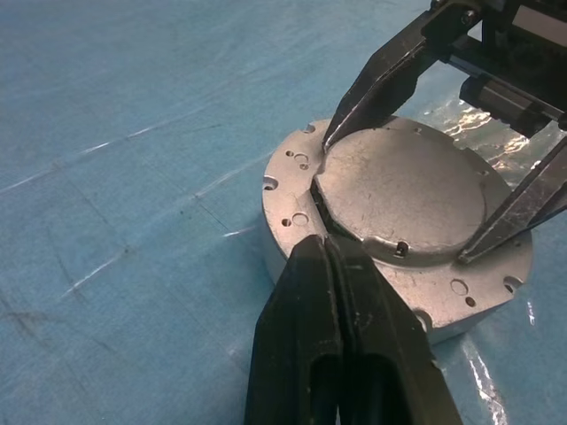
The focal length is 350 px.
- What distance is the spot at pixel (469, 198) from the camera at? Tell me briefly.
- Somewhere near 12.0 centimeters.
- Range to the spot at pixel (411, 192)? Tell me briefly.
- Approximately 12.0 centimeters.
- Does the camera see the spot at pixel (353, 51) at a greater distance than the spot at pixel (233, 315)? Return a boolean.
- true
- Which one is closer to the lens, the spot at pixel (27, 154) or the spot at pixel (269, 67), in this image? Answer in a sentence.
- The spot at pixel (27, 154) is closer to the camera.
